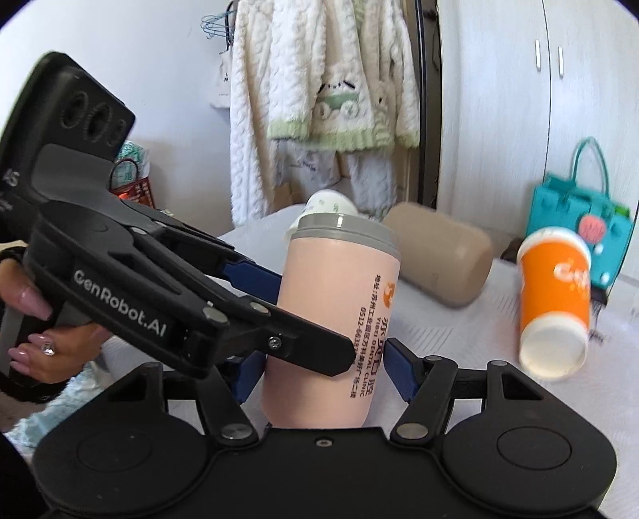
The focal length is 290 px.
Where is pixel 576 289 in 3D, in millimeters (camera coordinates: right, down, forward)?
(204, 9, 173)

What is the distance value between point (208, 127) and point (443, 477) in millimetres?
1499

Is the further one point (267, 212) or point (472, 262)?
point (267, 212)

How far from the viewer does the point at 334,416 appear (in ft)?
0.347

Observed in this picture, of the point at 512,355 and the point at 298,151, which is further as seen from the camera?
the point at 298,151

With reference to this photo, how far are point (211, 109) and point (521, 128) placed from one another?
1279 millimetres

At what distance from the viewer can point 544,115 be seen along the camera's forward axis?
0.567 metres

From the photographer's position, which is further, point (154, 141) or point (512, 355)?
point (154, 141)

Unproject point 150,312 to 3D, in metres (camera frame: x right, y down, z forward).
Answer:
(-0.043, 0.008, 0.065)

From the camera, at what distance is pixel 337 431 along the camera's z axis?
57mm

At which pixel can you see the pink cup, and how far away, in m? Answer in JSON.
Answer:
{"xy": [335, 319], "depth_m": 0.114}

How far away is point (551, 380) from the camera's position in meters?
0.175

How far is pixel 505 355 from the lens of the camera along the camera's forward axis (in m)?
0.206

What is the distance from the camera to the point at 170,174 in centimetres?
117.4

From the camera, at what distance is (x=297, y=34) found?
51.8 centimetres

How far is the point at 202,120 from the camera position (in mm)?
1174

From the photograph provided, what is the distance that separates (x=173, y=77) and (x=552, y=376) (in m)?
1.503

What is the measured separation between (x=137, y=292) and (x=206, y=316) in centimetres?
1.9
